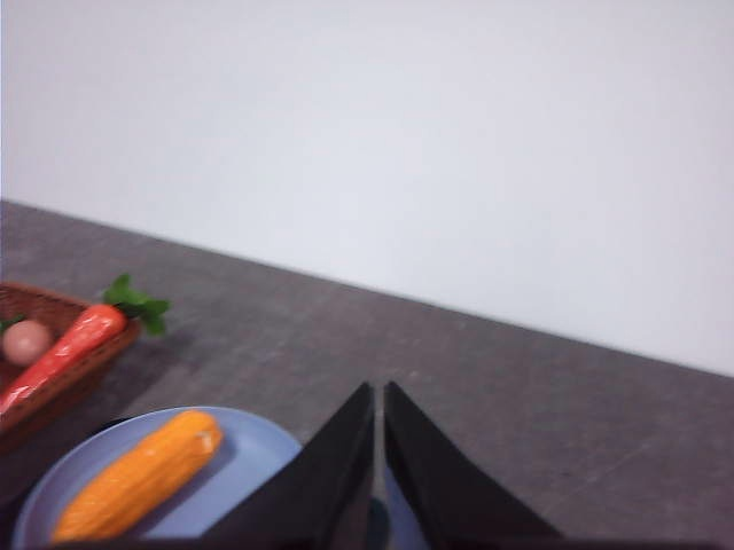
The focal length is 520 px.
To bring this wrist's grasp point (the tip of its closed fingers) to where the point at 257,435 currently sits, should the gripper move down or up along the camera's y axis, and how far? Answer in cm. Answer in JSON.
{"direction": "down", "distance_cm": 11.5}

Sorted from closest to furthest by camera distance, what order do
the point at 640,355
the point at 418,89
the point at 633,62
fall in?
the point at 633,62
the point at 418,89
the point at 640,355

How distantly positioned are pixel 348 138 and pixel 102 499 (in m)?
0.534

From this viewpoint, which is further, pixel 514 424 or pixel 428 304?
pixel 428 304

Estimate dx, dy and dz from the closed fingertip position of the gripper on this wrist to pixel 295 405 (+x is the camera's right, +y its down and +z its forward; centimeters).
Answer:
(-8.5, 10.7, 41.3)

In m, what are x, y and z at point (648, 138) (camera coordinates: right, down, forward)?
(0.327, -0.163, 0.624)

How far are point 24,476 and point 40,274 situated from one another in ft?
1.280

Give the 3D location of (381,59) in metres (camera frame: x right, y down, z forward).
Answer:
(0.007, -0.280, 0.675)

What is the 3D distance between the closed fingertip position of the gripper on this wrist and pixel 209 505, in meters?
0.341

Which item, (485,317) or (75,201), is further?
(75,201)

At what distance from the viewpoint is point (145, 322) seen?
0.530 metres

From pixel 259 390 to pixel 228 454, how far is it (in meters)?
0.106

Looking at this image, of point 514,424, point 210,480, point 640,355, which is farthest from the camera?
point 640,355

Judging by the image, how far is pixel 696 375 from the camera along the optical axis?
0.706 m

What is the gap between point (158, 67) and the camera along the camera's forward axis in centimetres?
76.7

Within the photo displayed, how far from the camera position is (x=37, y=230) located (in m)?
0.842

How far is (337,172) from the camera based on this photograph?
2.484ft

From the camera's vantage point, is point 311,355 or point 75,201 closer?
point 311,355

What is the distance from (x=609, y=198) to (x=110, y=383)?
2.038ft

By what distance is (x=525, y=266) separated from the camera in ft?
2.402

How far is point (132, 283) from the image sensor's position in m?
0.727

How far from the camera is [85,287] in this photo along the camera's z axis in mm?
699

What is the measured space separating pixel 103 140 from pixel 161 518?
26.37 inches

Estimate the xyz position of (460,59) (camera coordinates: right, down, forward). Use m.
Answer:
(0.105, -0.268, 0.647)

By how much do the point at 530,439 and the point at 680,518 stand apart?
0.143 meters

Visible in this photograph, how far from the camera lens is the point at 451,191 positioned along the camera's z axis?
72.0 cm

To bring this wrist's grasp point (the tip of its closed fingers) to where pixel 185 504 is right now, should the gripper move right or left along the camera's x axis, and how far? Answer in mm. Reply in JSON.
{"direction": "left", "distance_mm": 147}
